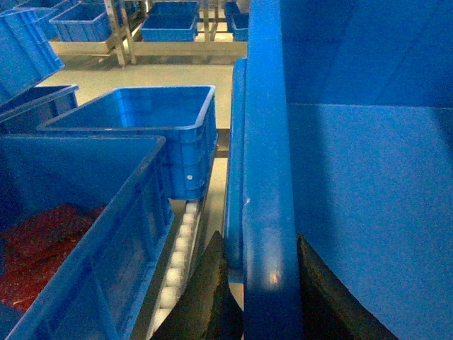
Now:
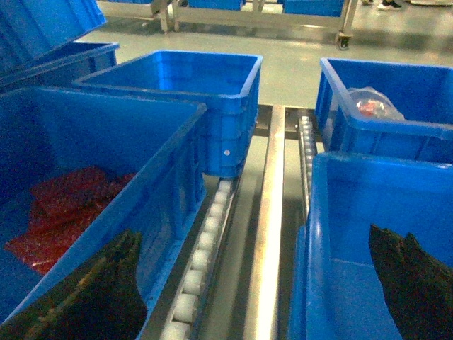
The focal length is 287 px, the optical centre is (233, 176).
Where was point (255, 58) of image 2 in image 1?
[209, 88]
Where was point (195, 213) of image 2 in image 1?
[165, 236]
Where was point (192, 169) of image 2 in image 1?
[158, 196]
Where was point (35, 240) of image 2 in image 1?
[12, 281]
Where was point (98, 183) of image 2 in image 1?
[70, 219]
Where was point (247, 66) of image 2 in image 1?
[202, 95]
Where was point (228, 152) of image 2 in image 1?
[190, 177]
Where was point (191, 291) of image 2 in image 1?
[167, 305]
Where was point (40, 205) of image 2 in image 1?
[14, 247]
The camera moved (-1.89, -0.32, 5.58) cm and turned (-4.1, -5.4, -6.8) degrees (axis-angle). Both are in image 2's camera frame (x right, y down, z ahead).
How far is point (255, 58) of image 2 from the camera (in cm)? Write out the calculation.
Match in image 1: (209, 88)
Lens distortion: small
Without the rotation = (209, 88) rotated by (4.1, 5.4, 6.8) degrees = (248, 65)
Shift in x = 248 - 255 = -7 px, too small to triangulate
Estimated depth ~ 81.1 cm
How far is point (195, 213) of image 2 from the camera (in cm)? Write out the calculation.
Match in image 1: (165, 236)
Lens distortion: small
Without the rotation = (165, 236) rotated by (4.1, 5.4, 6.8) degrees = (188, 207)
Shift in x = 188 - 195 = -7 px, too small to triangulate
Estimated depth ~ 45.5 cm
